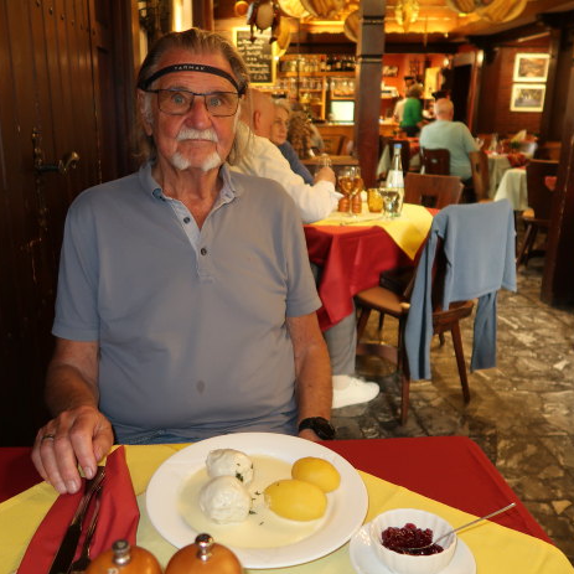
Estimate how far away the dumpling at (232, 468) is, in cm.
84.4
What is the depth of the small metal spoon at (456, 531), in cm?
75.3
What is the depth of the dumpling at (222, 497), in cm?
77.3
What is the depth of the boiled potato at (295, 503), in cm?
78.9
